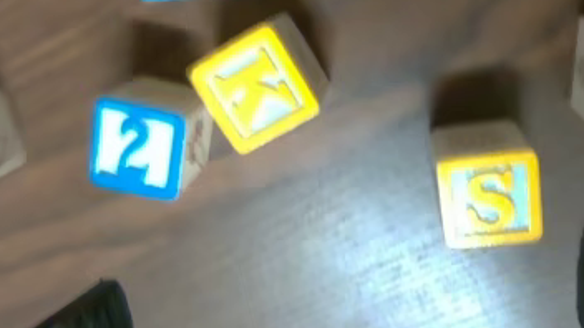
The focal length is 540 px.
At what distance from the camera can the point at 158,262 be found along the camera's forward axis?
229mm

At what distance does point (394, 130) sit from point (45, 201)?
0.142m

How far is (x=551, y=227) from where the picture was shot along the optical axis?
195 millimetres

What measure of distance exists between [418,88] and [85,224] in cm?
14.3

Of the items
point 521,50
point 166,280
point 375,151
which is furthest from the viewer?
point 166,280

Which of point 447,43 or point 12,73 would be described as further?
point 12,73

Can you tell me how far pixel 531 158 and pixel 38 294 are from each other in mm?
207

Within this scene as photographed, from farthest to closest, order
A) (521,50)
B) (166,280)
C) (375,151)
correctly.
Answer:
(166,280) > (375,151) > (521,50)

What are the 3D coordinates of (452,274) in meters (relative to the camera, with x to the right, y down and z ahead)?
(0.063, 0.043, 0.209)

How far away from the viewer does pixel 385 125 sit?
19.1cm

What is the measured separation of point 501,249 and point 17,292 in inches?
7.95

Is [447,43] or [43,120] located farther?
[43,120]

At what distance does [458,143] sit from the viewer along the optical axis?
17.1 cm

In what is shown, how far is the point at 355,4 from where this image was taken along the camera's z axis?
0.177m

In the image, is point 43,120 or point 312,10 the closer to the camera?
point 312,10

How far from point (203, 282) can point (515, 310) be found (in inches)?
4.92

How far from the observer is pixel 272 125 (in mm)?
165

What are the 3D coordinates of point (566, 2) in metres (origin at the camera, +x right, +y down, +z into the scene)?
(0.090, -0.053, 0.165)

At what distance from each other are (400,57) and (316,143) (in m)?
0.044

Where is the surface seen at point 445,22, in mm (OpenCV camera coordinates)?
(52, -48, 174)

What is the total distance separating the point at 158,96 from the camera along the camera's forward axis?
181 millimetres

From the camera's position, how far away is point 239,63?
160 millimetres

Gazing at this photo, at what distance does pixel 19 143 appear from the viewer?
0.710 feet
